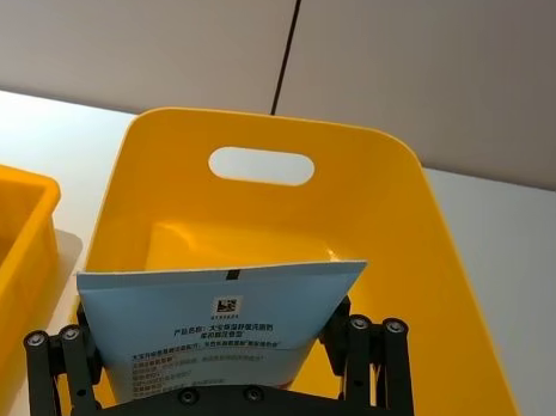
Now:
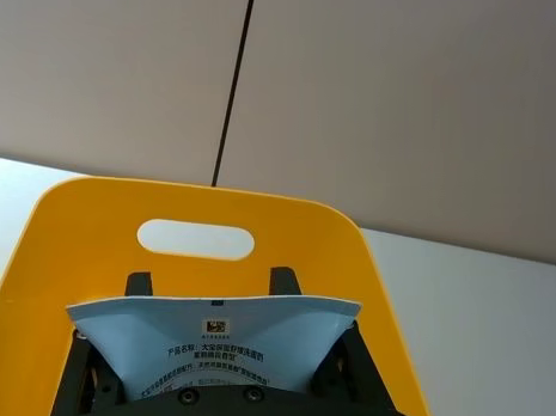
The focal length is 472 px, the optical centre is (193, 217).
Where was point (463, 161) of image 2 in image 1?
[528, 95]
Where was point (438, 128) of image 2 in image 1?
[503, 60]
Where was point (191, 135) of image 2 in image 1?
[256, 76]
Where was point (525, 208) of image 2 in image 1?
out of view
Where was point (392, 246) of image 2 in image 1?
[451, 183]
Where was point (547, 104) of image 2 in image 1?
out of view
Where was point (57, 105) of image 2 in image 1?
[130, 50]
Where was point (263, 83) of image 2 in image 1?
[328, 20]
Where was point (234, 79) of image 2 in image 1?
[299, 18]
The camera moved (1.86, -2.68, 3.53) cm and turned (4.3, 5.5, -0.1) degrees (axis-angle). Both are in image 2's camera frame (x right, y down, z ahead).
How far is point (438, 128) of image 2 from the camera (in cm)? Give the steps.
Match in image 1: (503, 60)
Lens distortion: small
Corrected for the turn = (503, 60) rotated by (-4.3, -5.5, 0.1) degrees = (436, 106)
Shift in y = 106 − 128 = -22 px
Pixels from centre = 106 − 217 = -111 px
Depth = (focal length × move down − pixels from centre × move ahead) ÷ shift = (472 × (-2.68) − (-111) × 3.53) ÷ (-22) = (-1264.96 − (-391.83)) ÷ (-22) = -873.13 ÷ (-22) = 39.7 cm
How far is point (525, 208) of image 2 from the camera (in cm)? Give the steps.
Match in image 1: out of view, so can't triangulate
Estimated depth ≈ 44.2 cm
